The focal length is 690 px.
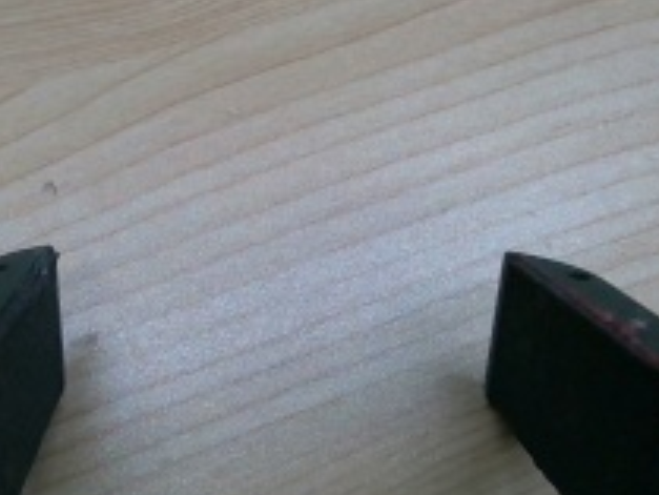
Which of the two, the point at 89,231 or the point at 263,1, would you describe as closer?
the point at 89,231

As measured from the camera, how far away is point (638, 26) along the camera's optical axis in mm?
161

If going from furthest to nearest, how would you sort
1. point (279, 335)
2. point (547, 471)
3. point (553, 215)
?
point (553, 215) → point (279, 335) → point (547, 471)

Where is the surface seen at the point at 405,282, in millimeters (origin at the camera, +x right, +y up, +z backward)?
(12, -6, -120)

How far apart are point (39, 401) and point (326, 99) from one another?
8.4cm

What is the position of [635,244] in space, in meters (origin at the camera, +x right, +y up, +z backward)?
(0.053, 0.000, -0.131)

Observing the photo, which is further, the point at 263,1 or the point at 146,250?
the point at 263,1

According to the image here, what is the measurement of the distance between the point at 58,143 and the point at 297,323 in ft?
0.187

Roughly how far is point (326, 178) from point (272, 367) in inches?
1.52

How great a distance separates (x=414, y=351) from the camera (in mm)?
114

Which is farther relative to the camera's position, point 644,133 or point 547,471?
point 644,133

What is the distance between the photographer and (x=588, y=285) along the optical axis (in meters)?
0.087

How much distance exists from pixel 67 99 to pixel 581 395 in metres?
0.103

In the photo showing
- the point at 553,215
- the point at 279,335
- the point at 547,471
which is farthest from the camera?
the point at 553,215

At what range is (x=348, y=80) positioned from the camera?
0.466ft

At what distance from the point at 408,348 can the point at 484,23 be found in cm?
7.9

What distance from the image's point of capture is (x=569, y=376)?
3.24 inches

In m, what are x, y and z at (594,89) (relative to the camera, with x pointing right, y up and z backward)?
(0.052, 0.032, -0.150)

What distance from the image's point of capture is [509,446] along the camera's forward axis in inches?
4.26

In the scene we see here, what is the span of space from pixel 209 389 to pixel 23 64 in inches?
3.10

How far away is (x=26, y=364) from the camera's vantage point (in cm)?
7.4

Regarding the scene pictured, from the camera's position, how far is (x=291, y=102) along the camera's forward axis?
5.39 inches

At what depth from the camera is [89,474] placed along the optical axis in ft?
0.313
